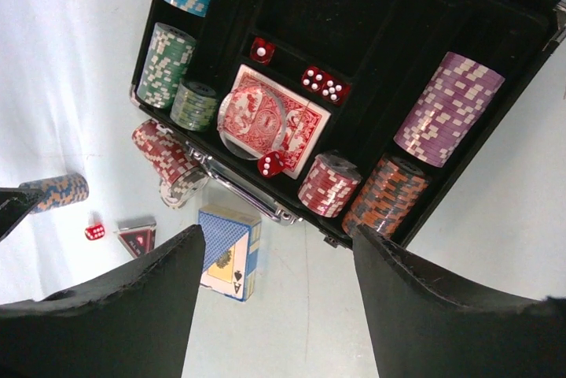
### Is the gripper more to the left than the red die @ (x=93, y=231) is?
nope

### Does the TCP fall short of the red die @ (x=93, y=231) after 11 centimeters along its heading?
yep

